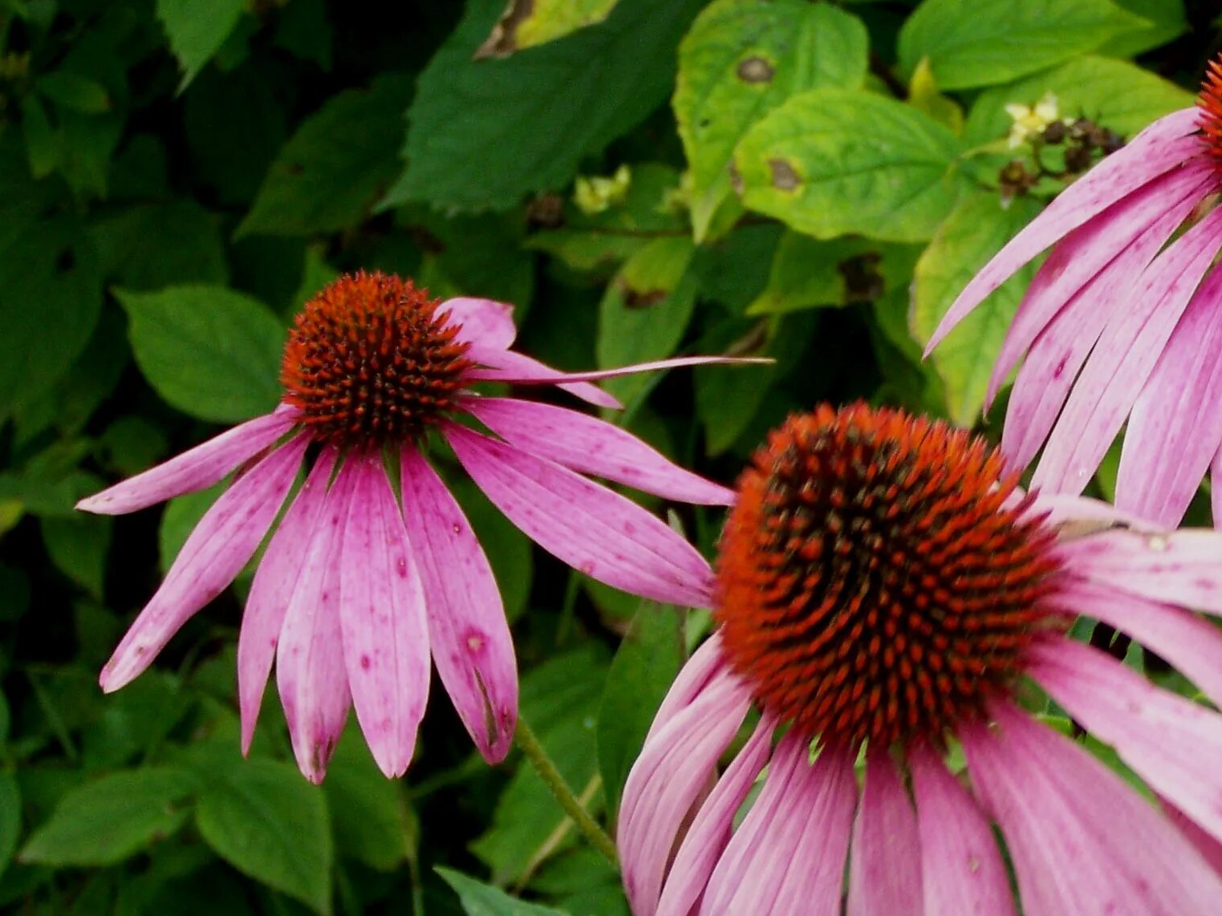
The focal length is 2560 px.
Determine the physical width of the orange-red disc floret at (x=879, y=576). Answer in cm. -> 3.5
Determine the physical width of the spotted pink petal at (x=461, y=609). Answer in cm. -> 1.0
How much is the distance from the spotted pink petal at (x=461, y=609) to the coneflower stem at (x=564, y=792) (cm)? -> 3.2
Can you tell me which is farther away, the orange-red disc floret at (x=879, y=576) or the spotted pink petal at (x=461, y=609)? -> spotted pink petal
